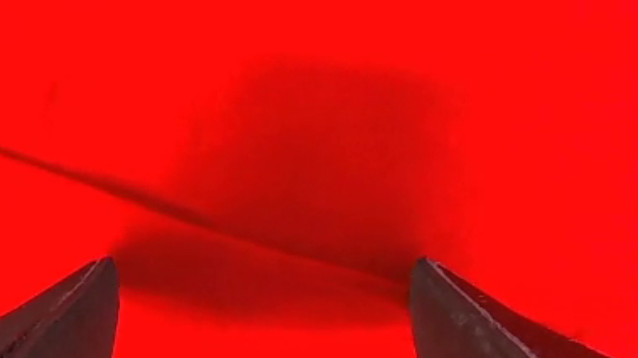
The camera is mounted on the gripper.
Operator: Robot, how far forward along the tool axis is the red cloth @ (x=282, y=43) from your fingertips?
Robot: 0.024 m
